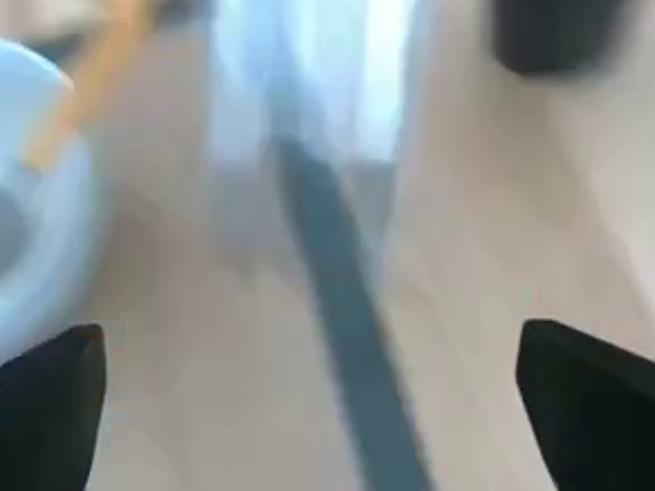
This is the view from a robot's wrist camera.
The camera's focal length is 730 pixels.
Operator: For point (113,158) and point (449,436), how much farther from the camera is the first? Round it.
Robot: The depth of point (113,158) minus the depth of point (449,436) comes out to 3 in.
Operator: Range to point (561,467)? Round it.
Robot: Judging by eye, point (561,467) is 4 in from the camera.
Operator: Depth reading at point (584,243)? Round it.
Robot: Point (584,243) is at a depth of 12 in.
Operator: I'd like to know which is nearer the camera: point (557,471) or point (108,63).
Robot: Looking at point (557,471) and point (108,63), what sits nearer the lens is point (557,471).
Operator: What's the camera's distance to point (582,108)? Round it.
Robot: The depth of point (582,108) is 13 in.
